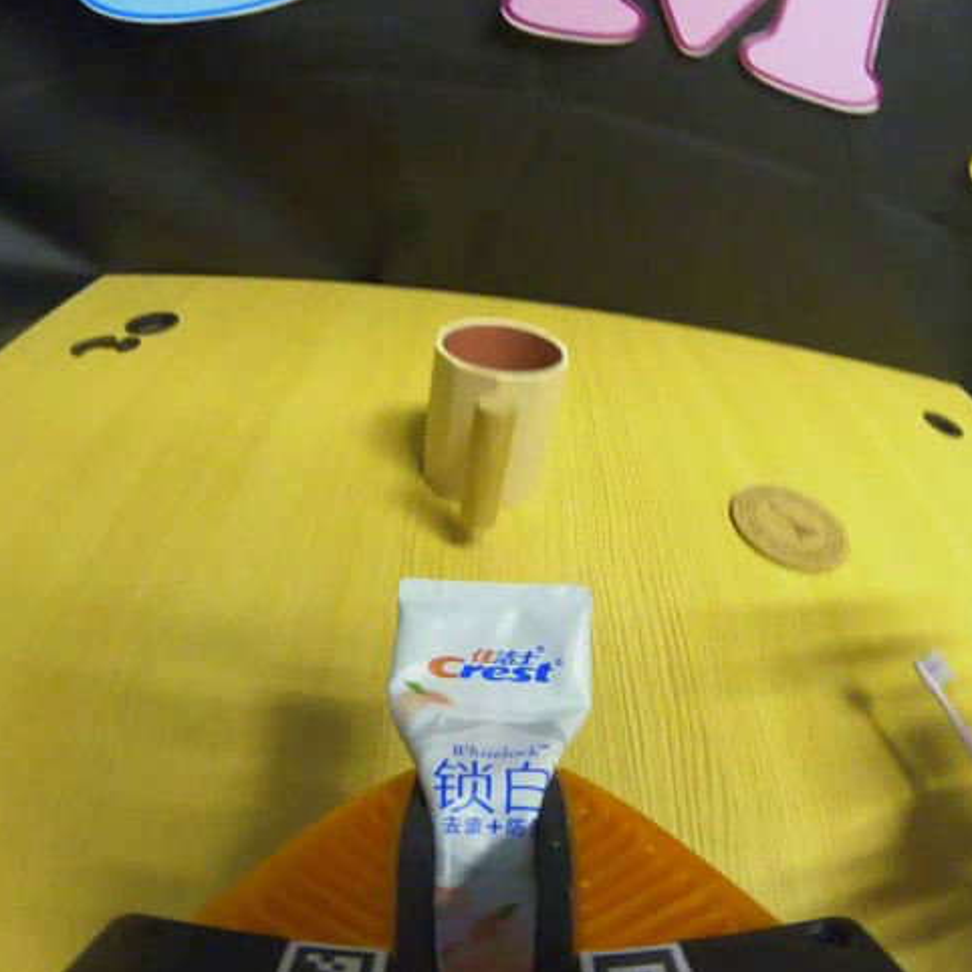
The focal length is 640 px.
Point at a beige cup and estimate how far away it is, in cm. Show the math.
Position in the image: (491, 386)
Opposite edges: (427, 414), (549, 434)
Size in pixels = √((549 - 427)² + (434 - 414)²) = 124 px
Actual size ≈ 7.1 cm
Distance = focal length × actual size / size in pixels = 640 × 7.1 / 124 = 36.6 cm
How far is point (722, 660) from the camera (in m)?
0.323
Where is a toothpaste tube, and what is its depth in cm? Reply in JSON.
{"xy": [491, 668], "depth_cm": 13.9}
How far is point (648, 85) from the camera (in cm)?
43.2
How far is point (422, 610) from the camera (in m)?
0.153
